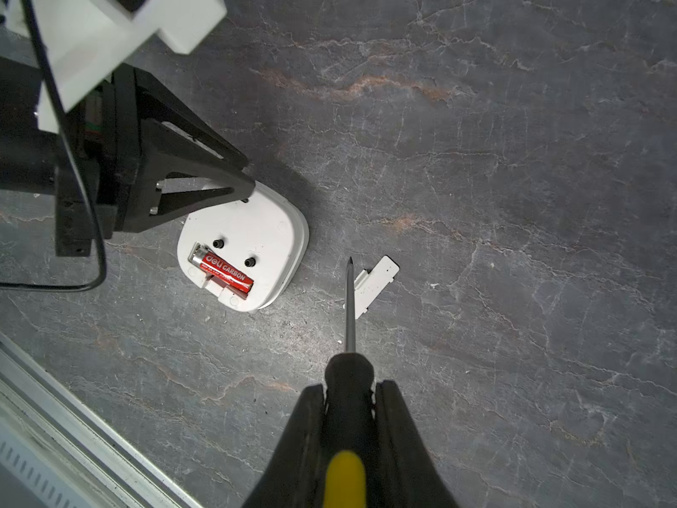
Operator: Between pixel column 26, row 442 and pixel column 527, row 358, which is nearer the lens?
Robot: pixel column 527, row 358
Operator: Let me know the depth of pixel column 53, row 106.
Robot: 11.6 cm
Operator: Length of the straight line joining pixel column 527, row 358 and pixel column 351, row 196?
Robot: 19.0 cm
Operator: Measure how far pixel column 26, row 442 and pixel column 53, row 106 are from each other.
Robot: 40.7 cm
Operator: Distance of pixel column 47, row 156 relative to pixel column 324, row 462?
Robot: 17.1 cm
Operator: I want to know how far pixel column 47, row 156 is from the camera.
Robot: 13.5 cm
